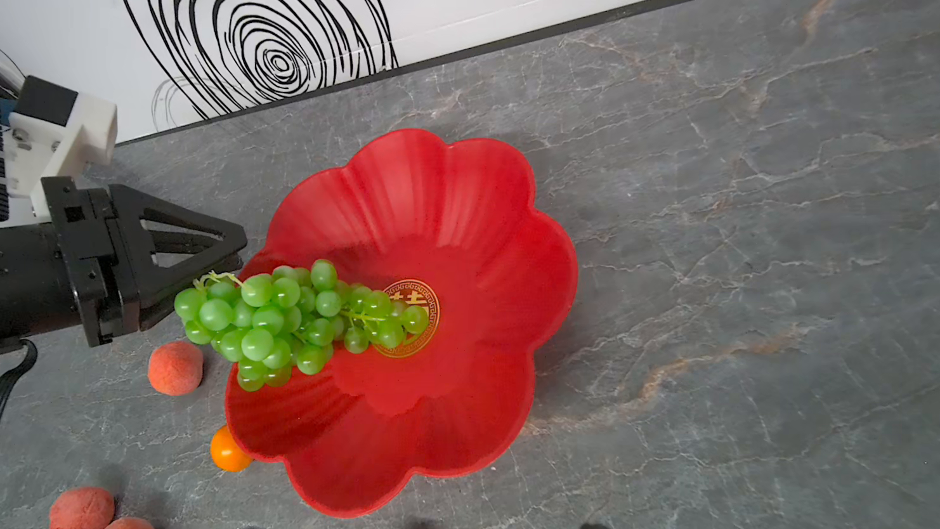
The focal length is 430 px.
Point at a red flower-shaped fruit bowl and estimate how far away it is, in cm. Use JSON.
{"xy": [420, 203], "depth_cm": 33.9}
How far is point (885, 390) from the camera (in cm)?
20.6
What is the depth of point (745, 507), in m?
0.209
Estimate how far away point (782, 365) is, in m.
0.225
